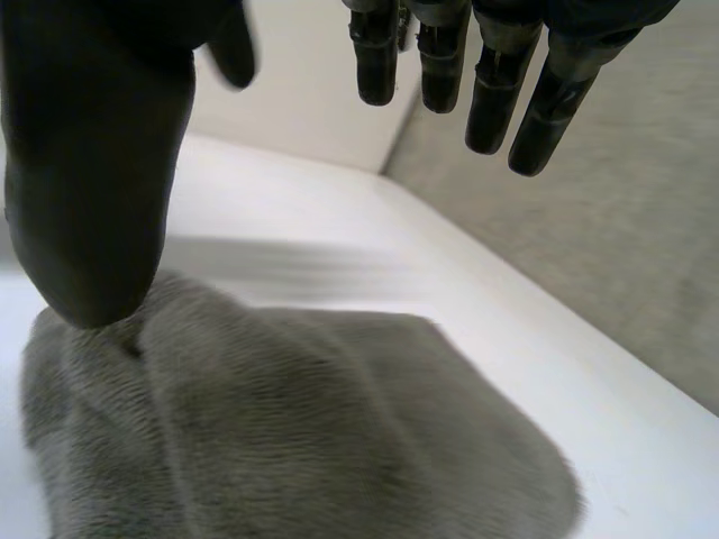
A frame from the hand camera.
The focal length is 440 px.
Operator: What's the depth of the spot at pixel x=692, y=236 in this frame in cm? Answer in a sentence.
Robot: The spot at pixel x=692, y=236 sits about 56.0 centimeters away.
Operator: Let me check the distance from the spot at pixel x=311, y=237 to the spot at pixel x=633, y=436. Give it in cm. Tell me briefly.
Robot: approx 37.3 centimeters
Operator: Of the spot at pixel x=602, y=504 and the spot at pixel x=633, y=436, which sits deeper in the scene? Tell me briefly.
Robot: Probably the spot at pixel x=633, y=436.
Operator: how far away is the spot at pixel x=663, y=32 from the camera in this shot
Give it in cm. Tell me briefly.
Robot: Roughly 59.0 centimeters from the viewpoint.
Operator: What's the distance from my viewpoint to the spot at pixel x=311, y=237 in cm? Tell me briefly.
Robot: 49.5 centimeters or so.
